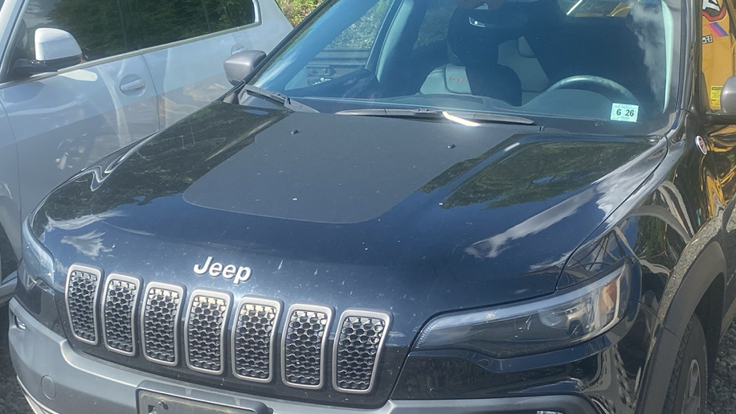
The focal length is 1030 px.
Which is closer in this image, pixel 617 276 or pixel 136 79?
pixel 617 276

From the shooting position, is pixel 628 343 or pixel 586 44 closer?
pixel 628 343

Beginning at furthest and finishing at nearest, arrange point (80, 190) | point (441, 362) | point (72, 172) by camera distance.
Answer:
point (72, 172) → point (80, 190) → point (441, 362)

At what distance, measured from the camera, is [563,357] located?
93.7 inches

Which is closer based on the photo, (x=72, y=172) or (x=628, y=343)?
(x=628, y=343)

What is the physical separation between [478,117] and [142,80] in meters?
2.27

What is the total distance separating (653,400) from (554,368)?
0.35m

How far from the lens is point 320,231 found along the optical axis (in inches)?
104

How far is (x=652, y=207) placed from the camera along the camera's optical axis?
2.77 metres

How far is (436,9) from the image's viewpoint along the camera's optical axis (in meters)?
4.02

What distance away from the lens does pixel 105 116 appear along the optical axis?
486cm

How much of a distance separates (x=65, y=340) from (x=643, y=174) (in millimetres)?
1687

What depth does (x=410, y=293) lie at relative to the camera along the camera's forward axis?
2450 millimetres

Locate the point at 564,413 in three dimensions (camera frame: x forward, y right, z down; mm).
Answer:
(2360, 455, 478)

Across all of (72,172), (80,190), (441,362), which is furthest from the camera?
(72,172)

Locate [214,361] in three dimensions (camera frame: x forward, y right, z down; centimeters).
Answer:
(258, -39, 39)

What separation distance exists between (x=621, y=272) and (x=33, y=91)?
2.96 m

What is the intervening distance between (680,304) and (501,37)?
1397 mm

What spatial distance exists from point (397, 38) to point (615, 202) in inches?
63.3

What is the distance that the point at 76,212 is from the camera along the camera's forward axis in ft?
9.91

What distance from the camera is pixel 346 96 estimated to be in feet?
12.4

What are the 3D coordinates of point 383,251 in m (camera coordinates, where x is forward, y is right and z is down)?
(2.55, 0.04, 0.11)

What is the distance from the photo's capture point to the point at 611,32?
366 cm
